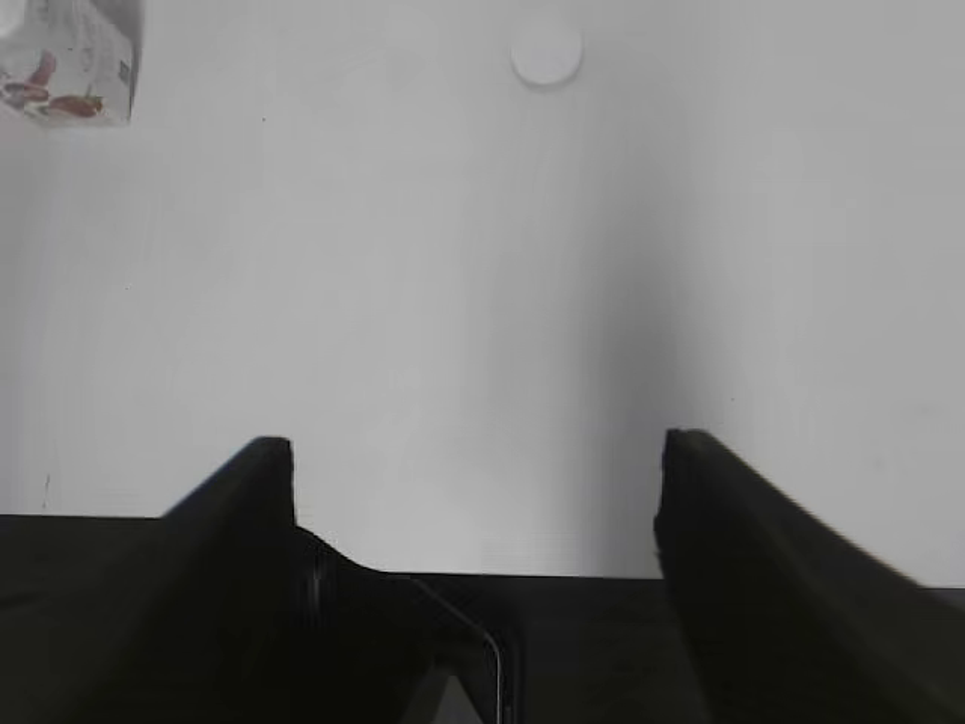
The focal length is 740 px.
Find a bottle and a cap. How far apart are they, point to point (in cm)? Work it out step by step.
Bottle: at (68, 62), depth: about 37.1 cm
Cap: at (548, 55), depth: about 40.4 cm
Gap in the image plane: about 24.2 cm
Depth gap = 40.4 - 37.1 = 3.3 cm
Distance = sqrt(gap in the image plane^2 + depth gap^2) = sqrt(24.2^2 + 3.3^2) = 24.4 cm
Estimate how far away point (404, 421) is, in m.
0.392
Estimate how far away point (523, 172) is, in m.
0.401
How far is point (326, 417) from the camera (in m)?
0.395
